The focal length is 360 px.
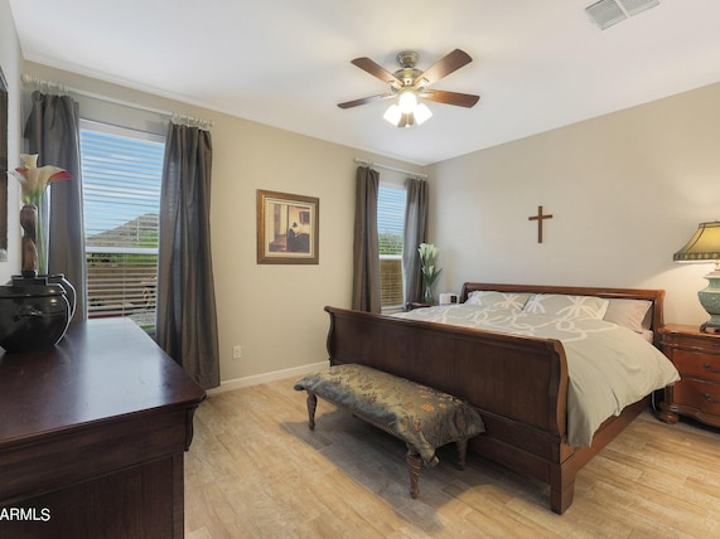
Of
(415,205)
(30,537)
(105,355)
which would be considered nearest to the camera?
(30,537)

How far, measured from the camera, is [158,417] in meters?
0.81

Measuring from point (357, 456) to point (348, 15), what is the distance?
2704 millimetres

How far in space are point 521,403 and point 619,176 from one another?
8.78 ft

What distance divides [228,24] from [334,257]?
8.14 feet

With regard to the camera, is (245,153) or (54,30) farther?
(245,153)

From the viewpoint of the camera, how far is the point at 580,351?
2.10 meters

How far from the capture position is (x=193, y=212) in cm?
311

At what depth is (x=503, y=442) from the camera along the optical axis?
202 centimetres

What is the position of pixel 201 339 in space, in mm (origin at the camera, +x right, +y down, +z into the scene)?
(-1391, 614, 3127)

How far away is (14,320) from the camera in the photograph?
1.26 m

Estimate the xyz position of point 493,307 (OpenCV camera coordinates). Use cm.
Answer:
(136, 39, 360)

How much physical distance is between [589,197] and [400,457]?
311 cm

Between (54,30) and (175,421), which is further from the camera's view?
(54,30)

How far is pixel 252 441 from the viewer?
8.14 ft

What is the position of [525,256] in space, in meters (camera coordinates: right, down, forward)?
(1.90, -0.15, 4.05)

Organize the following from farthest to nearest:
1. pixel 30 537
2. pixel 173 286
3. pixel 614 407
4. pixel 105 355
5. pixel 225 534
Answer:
pixel 173 286 → pixel 614 407 → pixel 225 534 → pixel 105 355 → pixel 30 537

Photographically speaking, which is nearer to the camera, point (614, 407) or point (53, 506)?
point (53, 506)

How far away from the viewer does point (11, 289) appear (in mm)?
1297

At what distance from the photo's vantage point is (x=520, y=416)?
1929 millimetres

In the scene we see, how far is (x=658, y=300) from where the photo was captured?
3.05 meters

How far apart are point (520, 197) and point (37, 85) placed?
4449mm

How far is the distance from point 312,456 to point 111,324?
1437 millimetres
